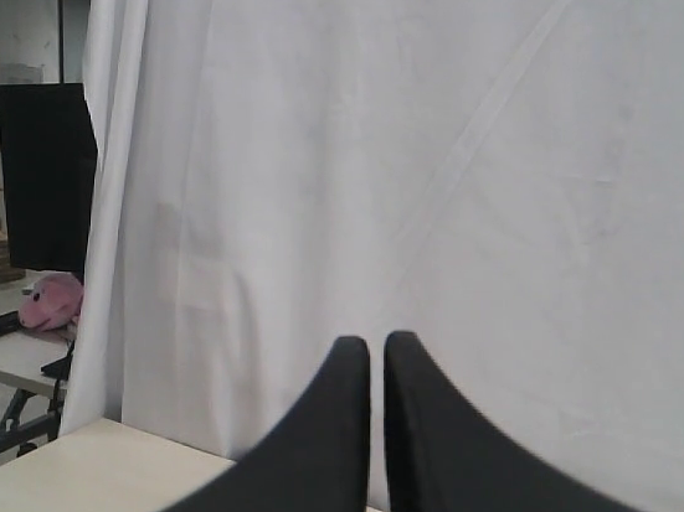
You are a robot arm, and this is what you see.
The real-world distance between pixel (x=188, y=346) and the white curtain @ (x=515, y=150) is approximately 524mm.
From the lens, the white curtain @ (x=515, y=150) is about 664mm away.
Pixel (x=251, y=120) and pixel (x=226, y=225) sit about 141mm from each other.
